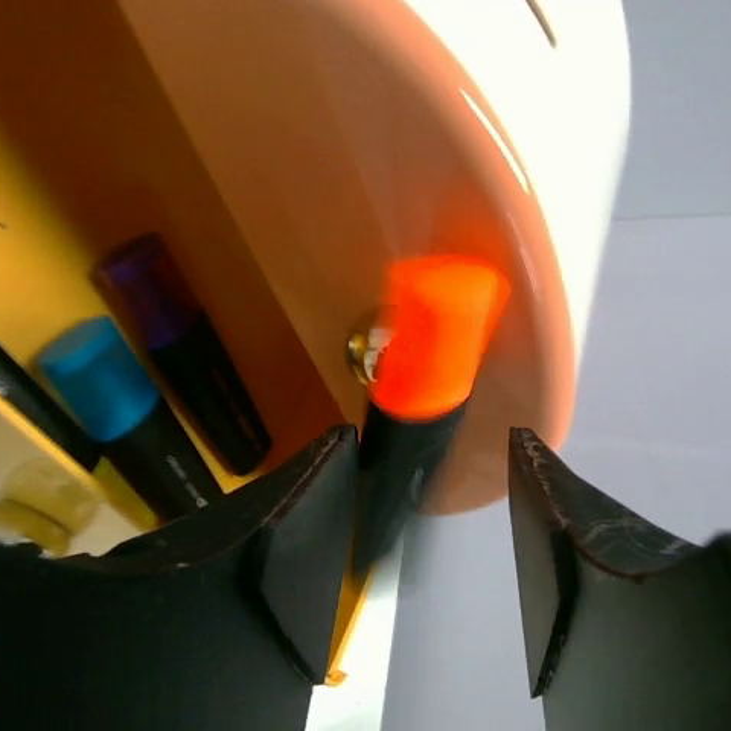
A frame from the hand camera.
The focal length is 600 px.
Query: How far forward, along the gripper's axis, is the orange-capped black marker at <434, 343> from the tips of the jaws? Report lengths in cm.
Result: 1.0 centimeters
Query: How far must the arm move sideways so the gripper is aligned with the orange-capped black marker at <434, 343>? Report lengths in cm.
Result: right by 0.1 centimeters
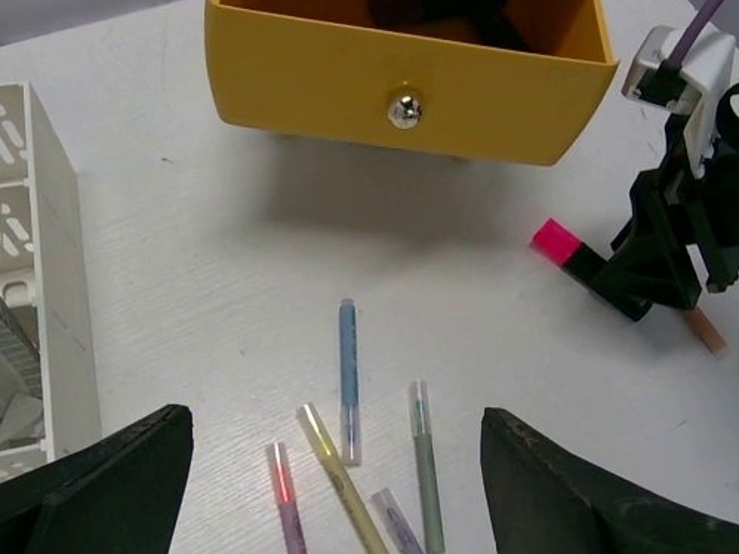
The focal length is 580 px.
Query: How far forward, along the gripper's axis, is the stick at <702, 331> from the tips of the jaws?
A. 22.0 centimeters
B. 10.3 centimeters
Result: A
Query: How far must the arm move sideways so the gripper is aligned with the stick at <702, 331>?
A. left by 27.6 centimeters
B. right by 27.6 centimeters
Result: B
